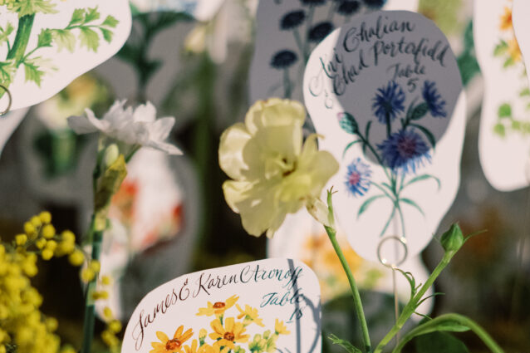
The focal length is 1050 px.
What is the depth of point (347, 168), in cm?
44.3
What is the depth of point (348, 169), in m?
0.44
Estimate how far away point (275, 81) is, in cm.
50.2
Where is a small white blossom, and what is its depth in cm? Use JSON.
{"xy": [129, 126], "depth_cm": 42.1}
